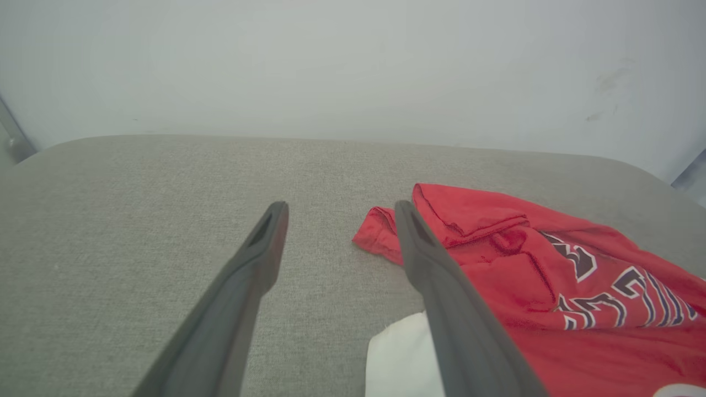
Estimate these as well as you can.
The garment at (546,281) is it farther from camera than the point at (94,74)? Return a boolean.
False
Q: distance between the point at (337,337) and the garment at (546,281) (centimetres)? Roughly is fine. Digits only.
18
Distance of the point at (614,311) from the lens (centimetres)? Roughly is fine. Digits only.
19
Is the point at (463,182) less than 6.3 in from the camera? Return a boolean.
False
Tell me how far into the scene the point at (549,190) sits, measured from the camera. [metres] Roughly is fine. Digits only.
0.38
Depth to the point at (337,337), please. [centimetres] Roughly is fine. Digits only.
20
